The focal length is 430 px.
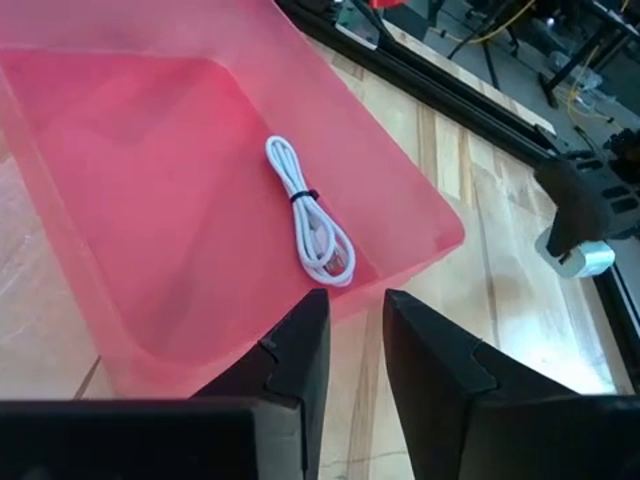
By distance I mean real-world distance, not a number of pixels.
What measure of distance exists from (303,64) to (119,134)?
0.421ft

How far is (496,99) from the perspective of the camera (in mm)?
615

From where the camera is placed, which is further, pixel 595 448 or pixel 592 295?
pixel 592 295

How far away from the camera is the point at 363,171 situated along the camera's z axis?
28.2 centimetres

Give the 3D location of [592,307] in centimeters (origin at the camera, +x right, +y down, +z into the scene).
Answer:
(24.6, 6.1, 38.9)

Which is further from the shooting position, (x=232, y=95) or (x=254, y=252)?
(x=232, y=95)

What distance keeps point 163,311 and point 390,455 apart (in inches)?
5.09

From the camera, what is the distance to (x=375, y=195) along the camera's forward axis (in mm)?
279

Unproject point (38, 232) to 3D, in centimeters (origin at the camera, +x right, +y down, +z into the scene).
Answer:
(-13.0, -0.3, 20.0)

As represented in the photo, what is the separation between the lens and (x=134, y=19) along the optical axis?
292mm

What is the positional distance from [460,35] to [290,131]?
3.655 meters

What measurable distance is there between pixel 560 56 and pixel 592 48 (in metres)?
0.307

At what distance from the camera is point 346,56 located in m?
0.470

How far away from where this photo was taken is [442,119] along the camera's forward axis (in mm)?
488

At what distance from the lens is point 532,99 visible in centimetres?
337.8

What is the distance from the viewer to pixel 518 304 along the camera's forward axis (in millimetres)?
339

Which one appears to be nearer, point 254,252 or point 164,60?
point 254,252
